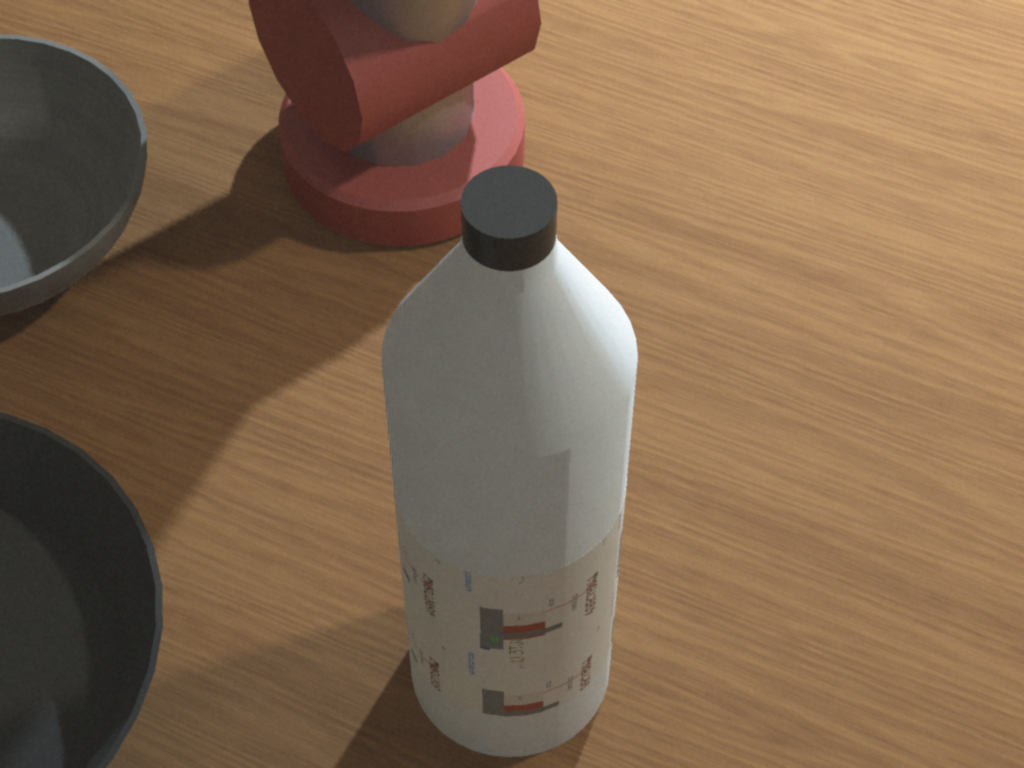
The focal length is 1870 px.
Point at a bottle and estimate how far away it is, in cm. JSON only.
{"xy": [509, 472], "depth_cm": 62.1}
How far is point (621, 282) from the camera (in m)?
0.957
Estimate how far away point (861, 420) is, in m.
0.906
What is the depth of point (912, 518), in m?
0.874
